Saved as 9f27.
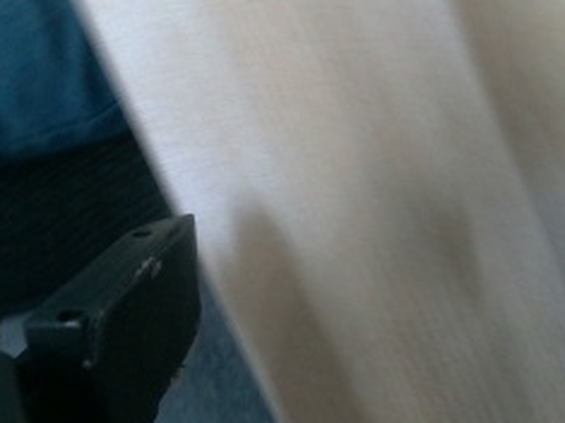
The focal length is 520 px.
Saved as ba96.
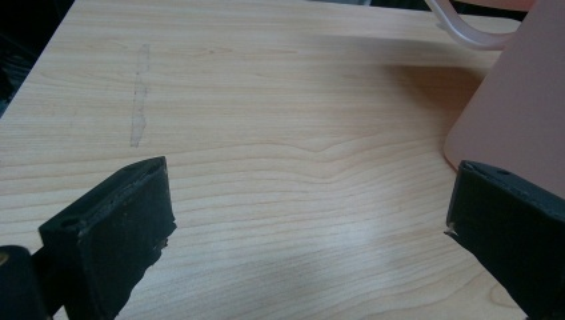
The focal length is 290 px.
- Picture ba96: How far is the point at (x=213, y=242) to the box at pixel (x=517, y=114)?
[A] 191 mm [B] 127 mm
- A
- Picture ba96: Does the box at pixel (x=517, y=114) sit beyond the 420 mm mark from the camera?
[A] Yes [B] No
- B
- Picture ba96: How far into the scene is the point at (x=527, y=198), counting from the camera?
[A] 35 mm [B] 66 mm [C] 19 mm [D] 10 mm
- B
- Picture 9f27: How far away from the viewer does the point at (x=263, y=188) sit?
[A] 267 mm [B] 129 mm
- B
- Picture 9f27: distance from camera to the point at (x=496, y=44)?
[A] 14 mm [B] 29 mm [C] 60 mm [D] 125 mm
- D
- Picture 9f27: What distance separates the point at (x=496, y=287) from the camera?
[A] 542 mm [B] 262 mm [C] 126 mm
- C
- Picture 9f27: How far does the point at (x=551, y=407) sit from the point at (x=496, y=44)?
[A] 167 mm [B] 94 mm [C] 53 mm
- B
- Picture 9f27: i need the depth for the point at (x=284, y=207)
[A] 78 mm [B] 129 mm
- B
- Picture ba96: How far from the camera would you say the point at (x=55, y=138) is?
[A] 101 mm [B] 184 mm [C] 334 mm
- B
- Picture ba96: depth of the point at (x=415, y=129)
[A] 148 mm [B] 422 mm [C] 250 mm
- C
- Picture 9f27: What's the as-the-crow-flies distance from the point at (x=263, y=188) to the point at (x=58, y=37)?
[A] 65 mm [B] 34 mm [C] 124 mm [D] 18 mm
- C
